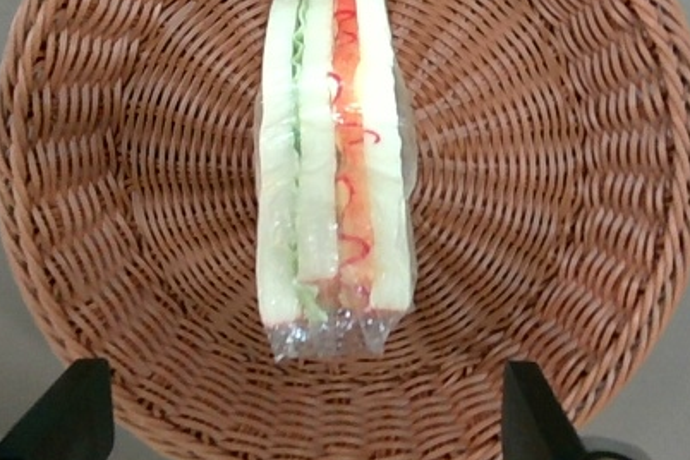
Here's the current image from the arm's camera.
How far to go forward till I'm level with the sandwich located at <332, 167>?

6 cm.

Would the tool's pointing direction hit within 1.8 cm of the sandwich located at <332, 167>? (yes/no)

No.

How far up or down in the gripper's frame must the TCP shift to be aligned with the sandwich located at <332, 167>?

4 cm up.

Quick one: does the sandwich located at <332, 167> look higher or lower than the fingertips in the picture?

Higher.

